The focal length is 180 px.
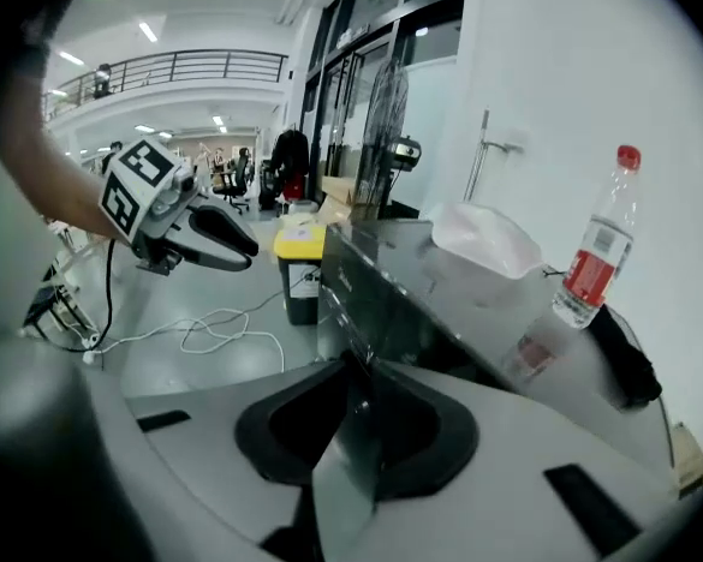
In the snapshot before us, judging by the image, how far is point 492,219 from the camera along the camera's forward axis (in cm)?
22.8

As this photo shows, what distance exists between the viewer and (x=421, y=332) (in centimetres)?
15.1

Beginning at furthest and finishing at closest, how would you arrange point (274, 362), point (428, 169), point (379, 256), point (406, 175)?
point (406, 175) → point (428, 169) → point (274, 362) → point (379, 256)

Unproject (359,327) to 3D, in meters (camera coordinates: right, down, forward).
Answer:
(0.011, 0.063, 0.243)

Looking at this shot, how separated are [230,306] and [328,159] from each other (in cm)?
223.4

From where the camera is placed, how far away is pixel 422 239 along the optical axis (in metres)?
0.292

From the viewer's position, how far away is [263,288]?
145.0 cm

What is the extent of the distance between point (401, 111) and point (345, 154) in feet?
5.456

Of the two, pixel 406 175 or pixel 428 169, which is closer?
pixel 428 169

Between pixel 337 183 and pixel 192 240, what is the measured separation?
139.6 centimetres

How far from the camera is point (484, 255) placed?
24.2 cm

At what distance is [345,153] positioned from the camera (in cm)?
199.4

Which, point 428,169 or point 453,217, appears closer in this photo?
point 453,217

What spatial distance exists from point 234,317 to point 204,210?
1201mm

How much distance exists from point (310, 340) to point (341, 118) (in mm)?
2520

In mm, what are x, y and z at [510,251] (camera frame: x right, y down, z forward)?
(241, -44, 219)

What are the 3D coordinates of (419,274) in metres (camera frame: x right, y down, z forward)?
(0.076, -0.007, 0.194)

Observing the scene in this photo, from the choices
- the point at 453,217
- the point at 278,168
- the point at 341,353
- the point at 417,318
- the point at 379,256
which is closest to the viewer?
the point at 417,318

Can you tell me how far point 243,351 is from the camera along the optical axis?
0.969 m

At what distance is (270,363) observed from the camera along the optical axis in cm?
94.9

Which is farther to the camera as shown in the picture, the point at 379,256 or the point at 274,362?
the point at 274,362

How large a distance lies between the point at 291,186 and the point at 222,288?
2140 millimetres

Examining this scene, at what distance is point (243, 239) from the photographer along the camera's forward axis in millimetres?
227
